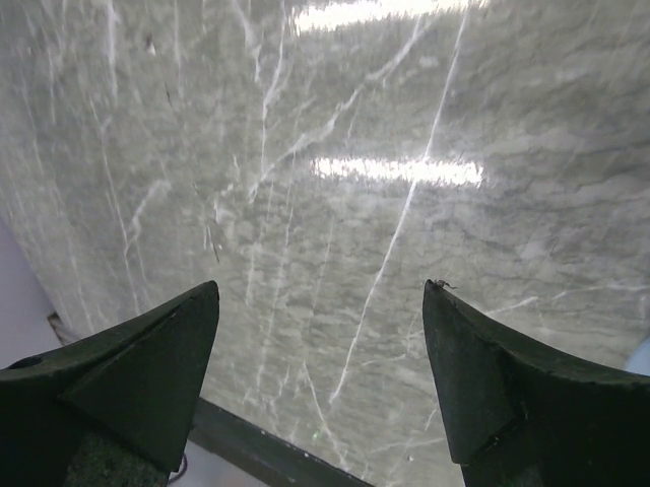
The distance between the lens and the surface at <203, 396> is 52.6 cm.
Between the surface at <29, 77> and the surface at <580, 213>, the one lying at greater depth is the surface at <29, 77>.
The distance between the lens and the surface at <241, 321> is 38.5 cm.
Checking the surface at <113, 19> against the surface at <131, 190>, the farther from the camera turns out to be the surface at <131, 190>.
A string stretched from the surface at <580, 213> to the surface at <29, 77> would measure 47.9 cm.
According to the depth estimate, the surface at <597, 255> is 18.7 cm from the camera.
